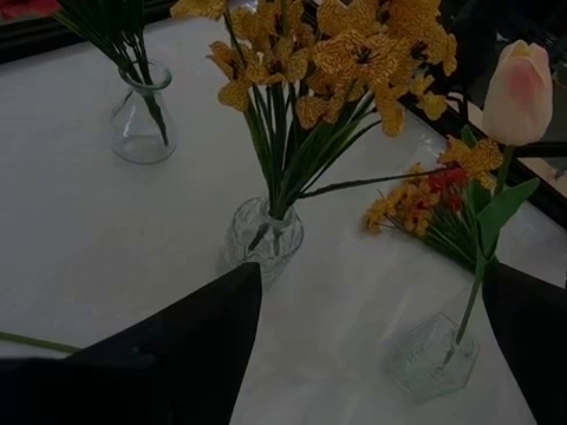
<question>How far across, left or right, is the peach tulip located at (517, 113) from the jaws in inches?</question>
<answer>3.5 in to the right</answer>
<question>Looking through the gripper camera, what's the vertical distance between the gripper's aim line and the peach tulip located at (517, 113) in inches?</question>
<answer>1.4 in up</answer>
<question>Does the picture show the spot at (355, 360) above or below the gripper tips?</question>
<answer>Below</answer>
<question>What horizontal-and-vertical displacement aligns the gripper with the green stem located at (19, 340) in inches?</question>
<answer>9.9 in to the left, 5.1 in down</answer>
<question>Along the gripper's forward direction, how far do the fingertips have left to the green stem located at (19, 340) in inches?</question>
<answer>5.4 in</answer>
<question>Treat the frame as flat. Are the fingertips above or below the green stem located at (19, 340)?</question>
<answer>Above</answer>
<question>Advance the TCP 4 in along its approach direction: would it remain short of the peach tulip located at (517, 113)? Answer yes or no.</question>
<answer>Yes</answer>
